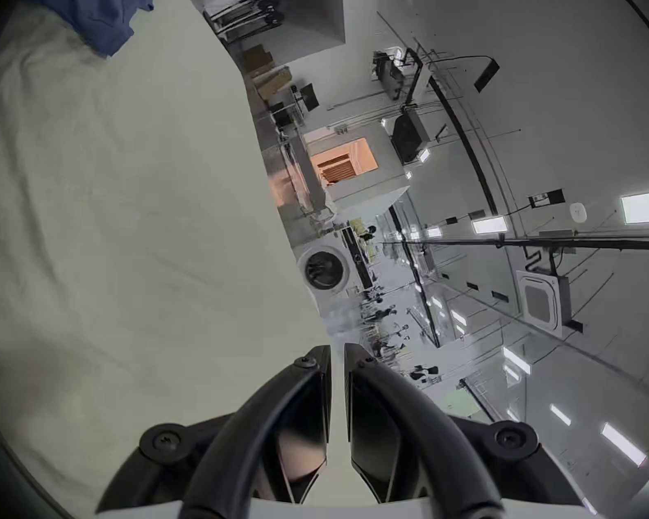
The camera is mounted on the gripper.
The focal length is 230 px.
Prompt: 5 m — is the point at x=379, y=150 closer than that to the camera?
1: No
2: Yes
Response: 1

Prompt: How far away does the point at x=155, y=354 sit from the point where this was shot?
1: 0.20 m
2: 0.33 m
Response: 1

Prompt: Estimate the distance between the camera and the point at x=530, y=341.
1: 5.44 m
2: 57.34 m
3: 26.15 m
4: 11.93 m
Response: 1

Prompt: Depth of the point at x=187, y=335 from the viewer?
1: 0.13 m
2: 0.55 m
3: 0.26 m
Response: 3

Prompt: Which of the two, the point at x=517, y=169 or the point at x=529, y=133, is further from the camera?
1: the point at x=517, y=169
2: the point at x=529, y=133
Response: 1

